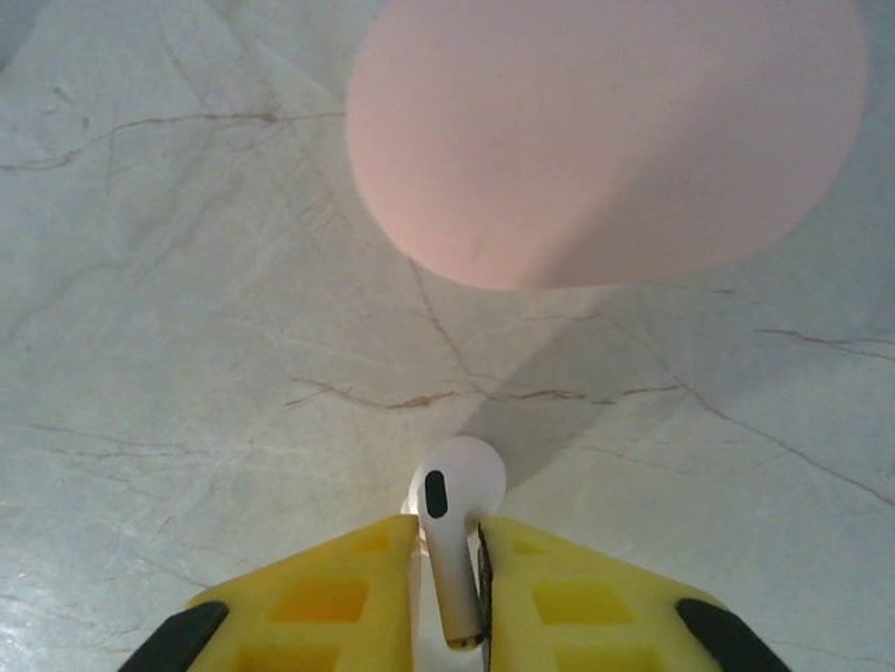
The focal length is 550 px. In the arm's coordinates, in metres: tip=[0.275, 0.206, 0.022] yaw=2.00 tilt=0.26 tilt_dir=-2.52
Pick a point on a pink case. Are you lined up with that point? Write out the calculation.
Pink case: at (602, 140)
Going straight down, the gripper lands at: (449, 545)
Offset right in the picture ≈ 0.018 m
Offset up in the picture ≈ 0.062 m
Picture right, in the arm's axes = (cos(yaw), sin(yaw)) = (cos(2.00), sin(2.00)) = (-0.416, 0.909)
Picture up, in the arm's axes = (-sin(yaw), cos(yaw)) = (-0.909, -0.416)
Move = offset right × picture right + offset up × picture up = 0.018 × (-0.416, 0.909) + 0.062 × (-0.909, -0.416) = (-0.064, -0.009) m
New position = tip + move = (0.275, 0.206) + (-0.064, -0.009) = (0.211, 0.197) m
Length of the move = √((-0.064)² + (-0.009)²) = 0.065 m
Lined up (within 0.02 m)? 0.065 ≥ 0.02, so no
